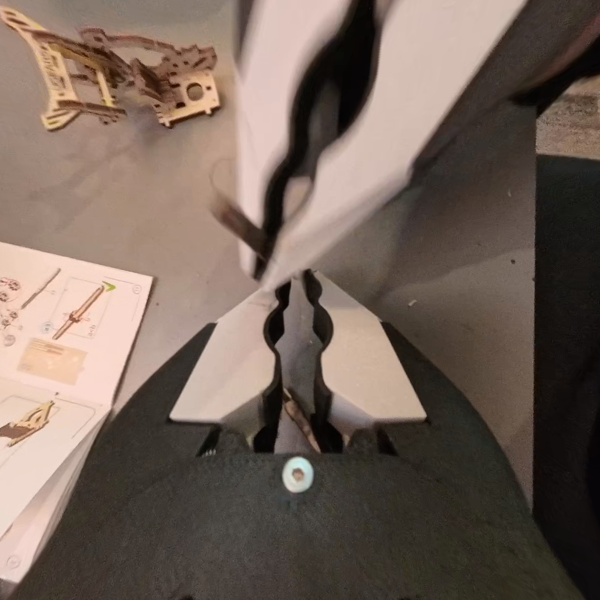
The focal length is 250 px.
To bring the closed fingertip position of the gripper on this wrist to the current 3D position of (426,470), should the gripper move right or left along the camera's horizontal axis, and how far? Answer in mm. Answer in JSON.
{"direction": "right", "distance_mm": 26}

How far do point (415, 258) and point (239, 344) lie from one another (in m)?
0.137

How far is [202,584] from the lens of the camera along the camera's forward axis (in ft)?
0.122

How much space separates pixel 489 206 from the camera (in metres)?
0.174

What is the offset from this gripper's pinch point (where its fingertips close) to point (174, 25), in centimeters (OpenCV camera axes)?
(-10.6, -21.7, 6.2)

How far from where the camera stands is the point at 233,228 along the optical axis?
0.266ft

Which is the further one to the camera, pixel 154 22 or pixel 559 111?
pixel 559 111

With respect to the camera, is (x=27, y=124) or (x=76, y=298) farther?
(x=27, y=124)

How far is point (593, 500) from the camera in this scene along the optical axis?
0.460ft

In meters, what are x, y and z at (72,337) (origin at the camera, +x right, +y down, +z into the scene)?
(-0.153, 0.025, 0.169)

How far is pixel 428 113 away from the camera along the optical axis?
0.065 m

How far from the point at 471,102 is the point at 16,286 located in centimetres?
27.1

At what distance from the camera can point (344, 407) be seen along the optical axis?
67 mm

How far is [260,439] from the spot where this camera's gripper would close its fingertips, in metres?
0.104

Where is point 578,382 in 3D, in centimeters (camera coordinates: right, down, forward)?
(16.8, 4.9, 15.2)

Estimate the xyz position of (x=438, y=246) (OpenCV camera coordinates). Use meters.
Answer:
(0.094, -0.036, 0.171)

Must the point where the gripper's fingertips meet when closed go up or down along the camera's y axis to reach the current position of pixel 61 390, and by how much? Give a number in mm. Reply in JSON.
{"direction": "down", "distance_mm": 74}

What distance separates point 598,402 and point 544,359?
0.117 feet

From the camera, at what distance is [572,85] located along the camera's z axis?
3.115ft

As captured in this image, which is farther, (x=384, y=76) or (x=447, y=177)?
(x=447, y=177)

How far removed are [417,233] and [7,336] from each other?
0.941 feet

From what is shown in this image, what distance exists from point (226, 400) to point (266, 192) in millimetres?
66

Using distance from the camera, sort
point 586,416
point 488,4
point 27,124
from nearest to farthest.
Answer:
point 488,4 → point 586,416 → point 27,124

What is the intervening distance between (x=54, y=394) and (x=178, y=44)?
0.284 meters

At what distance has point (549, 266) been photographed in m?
0.166

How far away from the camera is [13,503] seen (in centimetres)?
12.0

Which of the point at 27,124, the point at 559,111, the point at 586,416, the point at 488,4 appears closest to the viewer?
the point at 488,4
